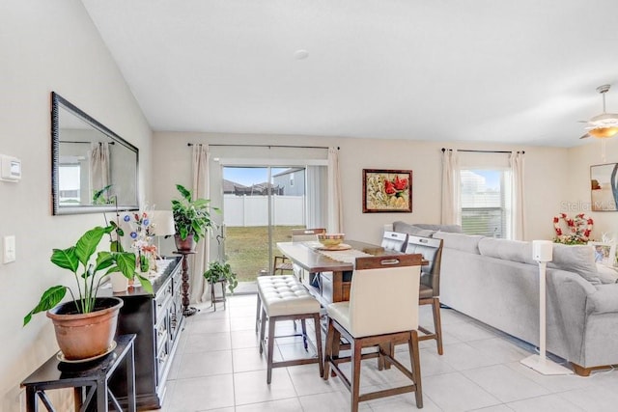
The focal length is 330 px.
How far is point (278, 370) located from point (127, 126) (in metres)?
2.75

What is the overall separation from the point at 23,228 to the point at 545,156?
742 cm

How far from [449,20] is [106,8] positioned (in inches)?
98.7

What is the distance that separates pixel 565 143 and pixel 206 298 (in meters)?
6.65

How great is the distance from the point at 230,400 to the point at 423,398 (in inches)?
52.5

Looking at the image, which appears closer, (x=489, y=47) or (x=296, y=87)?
(x=489, y=47)

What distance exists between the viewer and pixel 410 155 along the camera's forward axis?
5551mm

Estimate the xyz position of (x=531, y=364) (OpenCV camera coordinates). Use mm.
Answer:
(1805, 1284, 2688)

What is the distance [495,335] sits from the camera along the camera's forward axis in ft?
10.9

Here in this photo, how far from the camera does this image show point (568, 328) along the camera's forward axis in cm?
256

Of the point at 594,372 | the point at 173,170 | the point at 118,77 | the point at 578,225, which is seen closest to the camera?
the point at 594,372

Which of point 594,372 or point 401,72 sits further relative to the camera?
point 401,72

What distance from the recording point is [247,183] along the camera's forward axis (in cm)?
499

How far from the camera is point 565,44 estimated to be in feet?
9.36

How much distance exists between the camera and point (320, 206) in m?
5.20

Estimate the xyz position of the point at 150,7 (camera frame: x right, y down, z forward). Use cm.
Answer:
(-112, -140, 234)

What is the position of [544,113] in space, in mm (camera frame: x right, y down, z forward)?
(3204, -1263, 4516)

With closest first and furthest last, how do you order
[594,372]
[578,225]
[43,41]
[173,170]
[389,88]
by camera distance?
[43,41] → [594,372] → [389,88] → [173,170] → [578,225]

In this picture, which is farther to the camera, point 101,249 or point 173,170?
point 173,170

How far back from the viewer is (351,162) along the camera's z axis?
17.3 ft

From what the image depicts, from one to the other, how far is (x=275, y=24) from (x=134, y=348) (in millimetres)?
2508

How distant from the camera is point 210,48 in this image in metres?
2.86

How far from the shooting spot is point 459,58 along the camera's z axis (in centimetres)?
308
